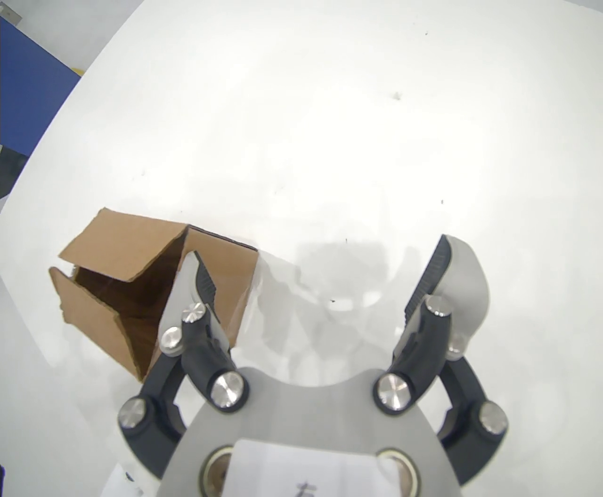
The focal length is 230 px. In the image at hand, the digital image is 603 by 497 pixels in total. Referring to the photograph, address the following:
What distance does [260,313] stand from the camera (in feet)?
0.605

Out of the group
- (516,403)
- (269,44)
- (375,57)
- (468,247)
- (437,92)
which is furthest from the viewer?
(269,44)

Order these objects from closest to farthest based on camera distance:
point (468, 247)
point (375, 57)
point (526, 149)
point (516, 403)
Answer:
point (468, 247), point (516, 403), point (526, 149), point (375, 57)

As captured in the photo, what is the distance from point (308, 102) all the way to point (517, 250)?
215 mm

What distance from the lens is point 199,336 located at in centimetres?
7.6

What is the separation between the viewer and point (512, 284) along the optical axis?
14.8 cm

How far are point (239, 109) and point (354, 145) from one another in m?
0.137

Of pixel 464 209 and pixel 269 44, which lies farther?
pixel 269 44

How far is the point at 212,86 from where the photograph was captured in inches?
10.38

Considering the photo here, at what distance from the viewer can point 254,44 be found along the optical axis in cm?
26.6

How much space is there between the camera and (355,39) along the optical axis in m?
0.230

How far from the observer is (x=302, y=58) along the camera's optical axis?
0.241m

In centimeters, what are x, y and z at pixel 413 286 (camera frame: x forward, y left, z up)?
(16.2, -7.7, -3.6)

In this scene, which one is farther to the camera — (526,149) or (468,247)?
(526,149)

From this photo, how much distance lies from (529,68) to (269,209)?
0.258 meters

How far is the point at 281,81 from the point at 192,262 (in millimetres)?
227

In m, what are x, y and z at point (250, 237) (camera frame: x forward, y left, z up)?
(0.203, 0.050, -0.001)

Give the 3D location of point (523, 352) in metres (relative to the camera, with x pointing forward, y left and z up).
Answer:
(0.137, -0.139, -0.075)

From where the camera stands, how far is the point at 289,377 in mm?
168

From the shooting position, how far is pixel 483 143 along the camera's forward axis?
0.175 metres

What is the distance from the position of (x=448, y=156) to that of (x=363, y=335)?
154mm

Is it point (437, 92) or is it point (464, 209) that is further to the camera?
point (437, 92)

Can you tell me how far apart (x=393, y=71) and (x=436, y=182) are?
0.397ft
